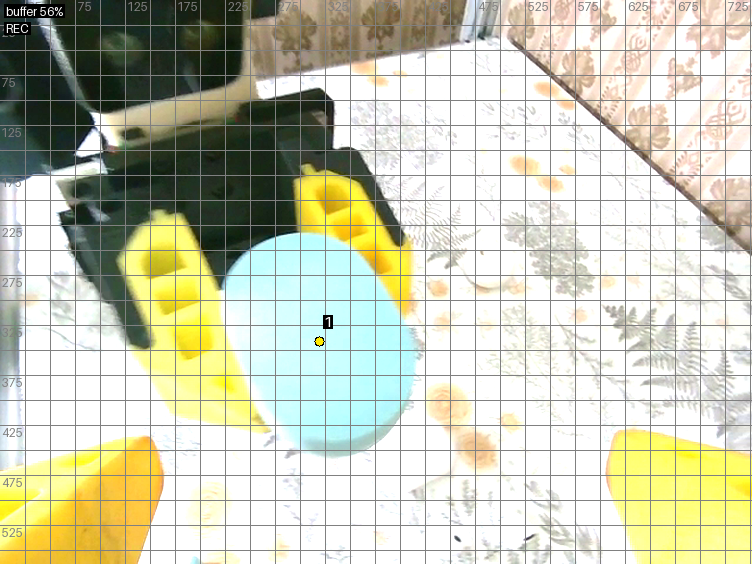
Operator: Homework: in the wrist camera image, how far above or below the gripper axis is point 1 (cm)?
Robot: 1.4 cm up
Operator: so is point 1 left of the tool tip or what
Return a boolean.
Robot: true
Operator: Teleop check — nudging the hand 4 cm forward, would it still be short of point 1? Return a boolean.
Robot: false
